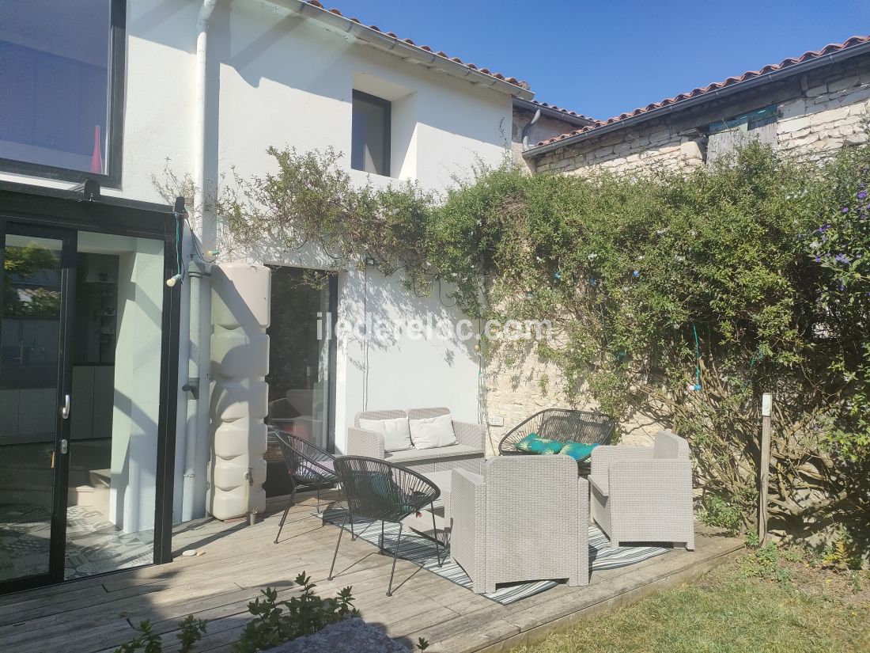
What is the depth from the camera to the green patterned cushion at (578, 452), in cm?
594.1
